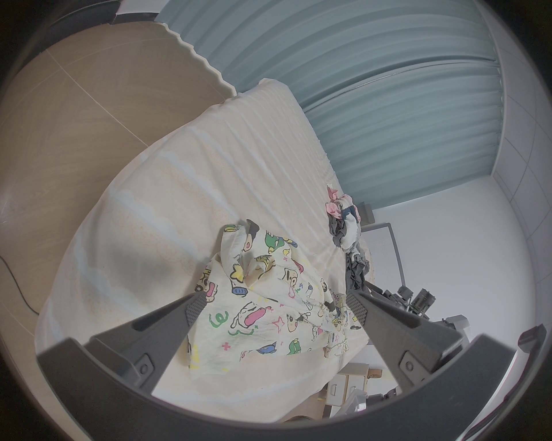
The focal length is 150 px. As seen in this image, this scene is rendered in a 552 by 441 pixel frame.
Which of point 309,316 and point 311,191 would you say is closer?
point 309,316

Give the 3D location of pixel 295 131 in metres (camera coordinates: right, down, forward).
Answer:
(0.093, -0.405, 0.616)

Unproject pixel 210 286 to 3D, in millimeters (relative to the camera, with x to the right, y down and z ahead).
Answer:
(-63, 64, 131)

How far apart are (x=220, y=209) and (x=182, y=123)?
0.769 metres

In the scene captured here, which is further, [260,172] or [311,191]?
[311,191]

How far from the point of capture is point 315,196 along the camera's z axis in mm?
568

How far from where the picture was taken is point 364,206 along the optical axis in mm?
2054

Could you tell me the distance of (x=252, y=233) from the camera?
0.640ft

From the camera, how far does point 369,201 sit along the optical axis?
77.10 inches

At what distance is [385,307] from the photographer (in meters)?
0.058

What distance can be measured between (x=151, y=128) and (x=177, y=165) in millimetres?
630

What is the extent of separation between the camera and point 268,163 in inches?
13.29

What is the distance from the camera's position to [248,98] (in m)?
0.374

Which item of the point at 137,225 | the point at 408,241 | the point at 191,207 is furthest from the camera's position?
the point at 408,241

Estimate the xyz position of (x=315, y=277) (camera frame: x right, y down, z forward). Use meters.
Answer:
(0.091, 0.131, 0.322)

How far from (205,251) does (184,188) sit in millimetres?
80

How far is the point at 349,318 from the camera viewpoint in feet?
1.299

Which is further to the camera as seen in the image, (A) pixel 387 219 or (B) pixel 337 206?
(A) pixel 387 219

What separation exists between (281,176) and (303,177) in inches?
6.53

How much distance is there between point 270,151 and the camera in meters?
0.365

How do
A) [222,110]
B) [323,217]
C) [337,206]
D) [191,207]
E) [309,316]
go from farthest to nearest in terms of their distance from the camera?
[337,206] → [323,217] → [222,110] → [309,316] → [191,207]

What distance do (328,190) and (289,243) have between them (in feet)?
2.071

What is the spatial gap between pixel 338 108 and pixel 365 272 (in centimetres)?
134.6
